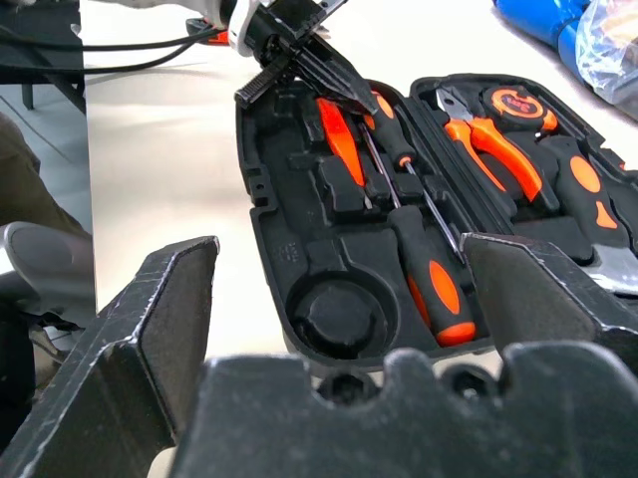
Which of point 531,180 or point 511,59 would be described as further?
point 511,59

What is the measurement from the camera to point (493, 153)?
30.3cm

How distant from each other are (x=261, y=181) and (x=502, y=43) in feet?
1.32

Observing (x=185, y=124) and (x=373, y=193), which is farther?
(x=185, y=124)

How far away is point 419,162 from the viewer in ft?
0.95

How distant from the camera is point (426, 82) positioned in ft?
1.16

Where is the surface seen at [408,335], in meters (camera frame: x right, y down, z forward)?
(0.045, 0.048, 0.196)

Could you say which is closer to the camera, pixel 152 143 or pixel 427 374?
pixel 427 374

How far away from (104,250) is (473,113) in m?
0.30

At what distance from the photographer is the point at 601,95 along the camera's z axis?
0.39 m

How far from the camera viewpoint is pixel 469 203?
0.842 ft

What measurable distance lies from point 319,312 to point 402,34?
1.292 feet

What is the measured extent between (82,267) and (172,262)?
0.37 m

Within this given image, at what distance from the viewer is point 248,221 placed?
0.26 metres

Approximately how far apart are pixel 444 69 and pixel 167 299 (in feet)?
1.41

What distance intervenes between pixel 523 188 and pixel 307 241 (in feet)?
0.53

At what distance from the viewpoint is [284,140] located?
0.993 ft

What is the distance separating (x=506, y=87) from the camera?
358 millimetres

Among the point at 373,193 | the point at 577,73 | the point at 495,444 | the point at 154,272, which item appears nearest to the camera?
the point at 495,444

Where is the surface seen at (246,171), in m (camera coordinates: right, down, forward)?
(-0.043, -0.041, 0.249)

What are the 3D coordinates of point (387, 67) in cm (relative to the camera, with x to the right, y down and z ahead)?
(7.3, -17.4, 40.9)

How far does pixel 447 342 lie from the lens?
20.0 centimetres

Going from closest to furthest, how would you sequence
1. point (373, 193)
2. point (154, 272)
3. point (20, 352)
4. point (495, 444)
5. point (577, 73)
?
1. point (495, 444)
2. point (154, 272)
3. point (373, 193)
4. point (20, 352)
5. point (577, 73)
